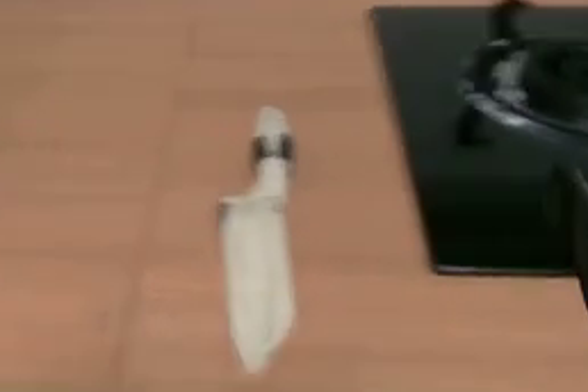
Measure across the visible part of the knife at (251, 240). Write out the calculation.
Actual span ≈ 4.5 cm
Edge pixels: (222, 240), (288, 240)
Span in pixels = 288 − 222 = 66 px
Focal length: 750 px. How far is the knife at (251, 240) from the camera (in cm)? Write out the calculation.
Distance from the camera = focal length × actual span ÷ span in pixels = 750 × 4.5 ÷ 66 = 51.1 cm
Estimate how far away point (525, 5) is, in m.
0.76
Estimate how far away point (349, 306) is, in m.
0.47
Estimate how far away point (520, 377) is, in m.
0.43
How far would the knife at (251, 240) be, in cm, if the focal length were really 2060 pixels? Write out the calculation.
Distance from the camera = focal length × actual span ÷ span in pixels = 2060 × 4.5 ÷ 66 = 140.5 cm
